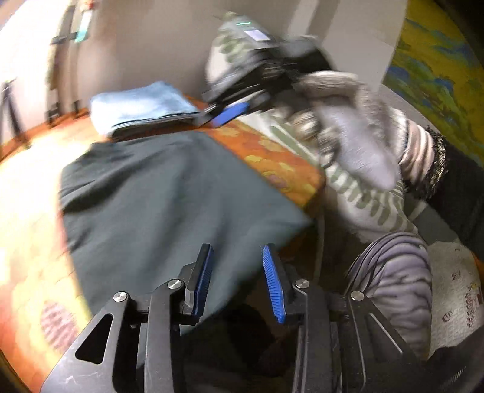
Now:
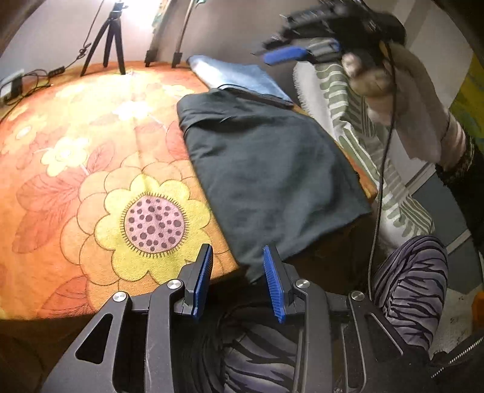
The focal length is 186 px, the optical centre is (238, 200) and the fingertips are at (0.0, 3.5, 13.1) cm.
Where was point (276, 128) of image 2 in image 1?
[149, 170]
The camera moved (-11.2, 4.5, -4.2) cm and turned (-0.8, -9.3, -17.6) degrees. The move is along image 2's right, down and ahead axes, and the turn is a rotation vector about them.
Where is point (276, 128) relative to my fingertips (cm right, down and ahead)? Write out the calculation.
Same point in image 1: (149, 170)
Lens distortion: too large to triangulate
Depth ≈ 26.1 cm
Right of the camera ≈ 5.6 cm
Down from the camera ≈ -10.8 cm
From the fingertips = (right, down, depth) - fingertips = (5.6, -10.8, 26.1) - (0.0, 3.5, 13.1) = (5.6, -14.3, 13.0) cm
If I closed now, would that point be between the fingertips? no
